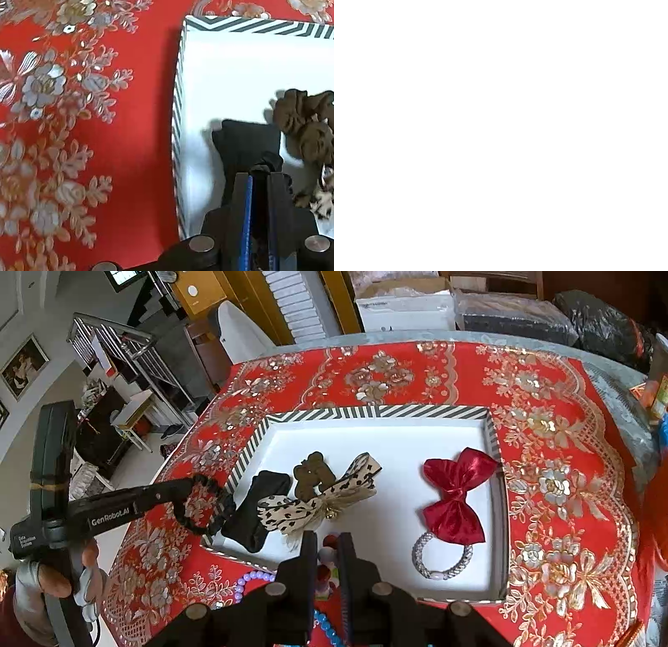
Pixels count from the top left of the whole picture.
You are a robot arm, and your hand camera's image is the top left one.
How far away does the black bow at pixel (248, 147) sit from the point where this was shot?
around 21.9 cm
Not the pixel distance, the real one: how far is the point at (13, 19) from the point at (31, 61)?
around 8.2 cm
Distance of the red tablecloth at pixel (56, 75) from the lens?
around 29.4 cm
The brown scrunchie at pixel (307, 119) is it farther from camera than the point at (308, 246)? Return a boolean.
true
